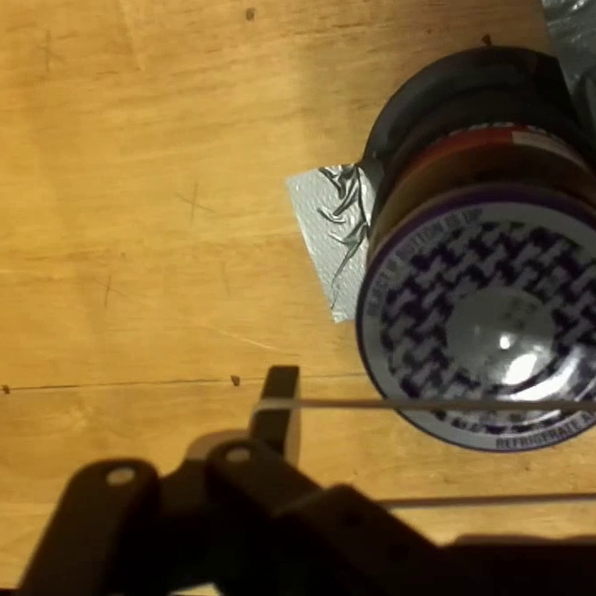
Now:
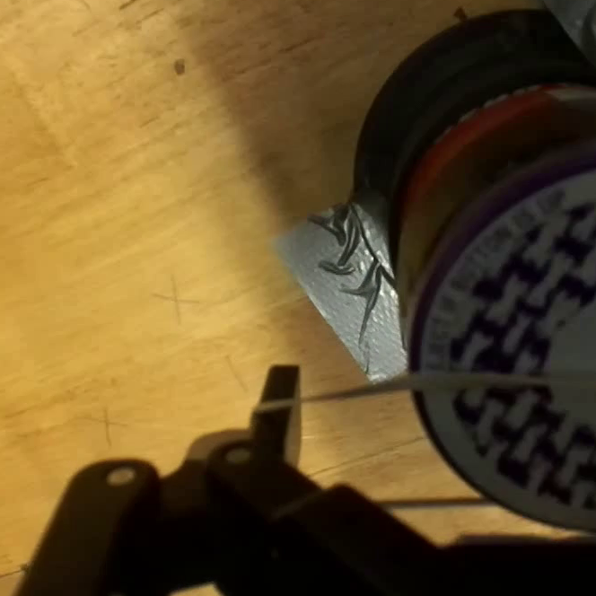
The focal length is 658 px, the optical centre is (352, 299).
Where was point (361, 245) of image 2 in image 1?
[355, 203]
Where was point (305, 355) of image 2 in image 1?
[286, 280]
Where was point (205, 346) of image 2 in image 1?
[207, 248]
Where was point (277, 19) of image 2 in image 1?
[340, 0]
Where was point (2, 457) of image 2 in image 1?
[13, 291]
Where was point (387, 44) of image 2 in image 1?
[422, 47]
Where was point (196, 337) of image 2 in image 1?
[201, 239]
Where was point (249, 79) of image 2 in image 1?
[303, 41]
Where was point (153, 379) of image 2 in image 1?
[157, 263]
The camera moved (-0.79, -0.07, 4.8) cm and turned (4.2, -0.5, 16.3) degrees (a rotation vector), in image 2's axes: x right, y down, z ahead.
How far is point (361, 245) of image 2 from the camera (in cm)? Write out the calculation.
Same point in image 1: (355, 203)
Lens distortion: small
Corrected for the turn = (355, 203) rotated by (-4.2, 0.5, -16.3) degrees = (341, 253)
Shift in x = 341 - 361 = -20 px
Pixels from centre = 341 - 352 = -11 px
Depth = (focal length * move right - pixels from centre * move ahead) / shift = (658 * (-0.79) - (-11) * 4.8) / (-20) = (-519.82 - (-52.8)) / (-20) = -467.02 / (-20) = 23.4 cm
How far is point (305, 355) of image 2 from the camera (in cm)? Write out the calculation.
Same point in image 1: (286, 280)
Lens distortion: small
Corrected for the turn = (286, 280) rotated by (-4.2, 0.5, -16.3) degrees = (296, 346)
Shift in x = 296 - 305 = -9 px, too small to triangulate
Depth ~ 26.0 cm
